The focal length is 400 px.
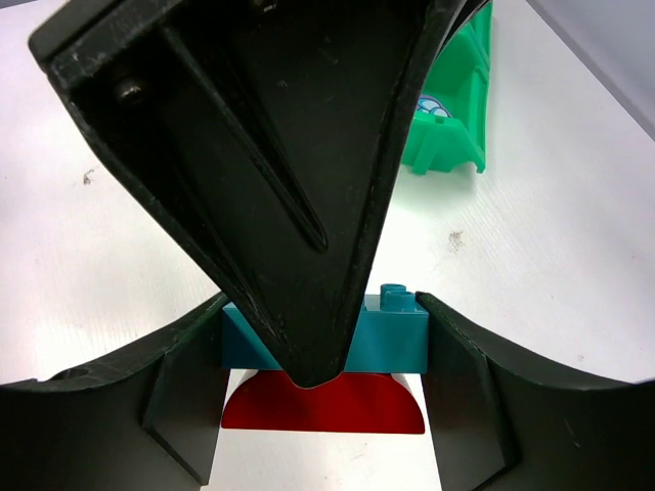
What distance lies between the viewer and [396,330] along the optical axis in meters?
0.12

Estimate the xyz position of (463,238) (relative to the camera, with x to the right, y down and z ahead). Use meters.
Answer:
(0.128, -0.005, 0.371)

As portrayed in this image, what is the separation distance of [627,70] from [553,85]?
9.5 cm

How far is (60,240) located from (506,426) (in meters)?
0.40

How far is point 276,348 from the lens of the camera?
3.64 inches

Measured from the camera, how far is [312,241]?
8.3cm

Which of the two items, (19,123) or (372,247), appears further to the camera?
(19,123)

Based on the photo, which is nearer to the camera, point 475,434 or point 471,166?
point 475,434

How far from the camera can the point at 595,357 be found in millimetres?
330

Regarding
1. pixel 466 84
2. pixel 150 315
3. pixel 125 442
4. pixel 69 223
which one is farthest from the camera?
pixel 466 84

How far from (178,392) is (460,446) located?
6.7cm

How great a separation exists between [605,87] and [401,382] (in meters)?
0.51

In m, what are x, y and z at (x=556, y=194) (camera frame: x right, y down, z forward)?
(0.228, -0.048, 0.392)

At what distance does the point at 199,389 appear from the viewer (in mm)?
104

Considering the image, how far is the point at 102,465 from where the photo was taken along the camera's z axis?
6.4cm

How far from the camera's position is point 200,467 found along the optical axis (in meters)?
0.11

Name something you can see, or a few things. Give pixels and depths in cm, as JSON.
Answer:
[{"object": "red half-round lego", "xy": [322, 404], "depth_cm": 12.2}]

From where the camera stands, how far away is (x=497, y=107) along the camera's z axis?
17.12 inches
